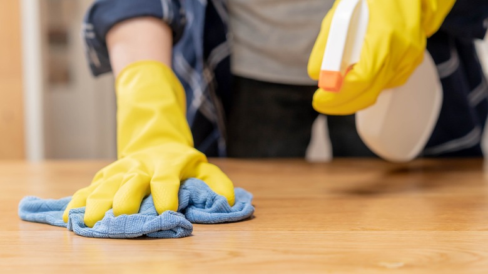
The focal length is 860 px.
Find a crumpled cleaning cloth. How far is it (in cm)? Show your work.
Location: (146, 216)
Endpoints: (20, 218), (253, 208)
Span in the image = √((253 − 20)² + (218 − 208)²) = 233 px
Actual span ≈ 26.5 cm
Depth = focal length × actual span / span in the image = 860 × 26.5 / 233 = 97.8 cm
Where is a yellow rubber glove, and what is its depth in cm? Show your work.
Location: (148, 148)
Endpoints: (131, 213), (169, 68)
Span in the image = √((169 − 131)² + (213 − 68)²) = 150 px
Actual span ≈ 18.7 cm
Depth = focal length × actual span / span in the image = 860 × 18.7 / 150 = 107.2 cm
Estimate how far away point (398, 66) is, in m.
1.12
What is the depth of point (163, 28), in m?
1.27
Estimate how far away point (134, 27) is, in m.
1.24
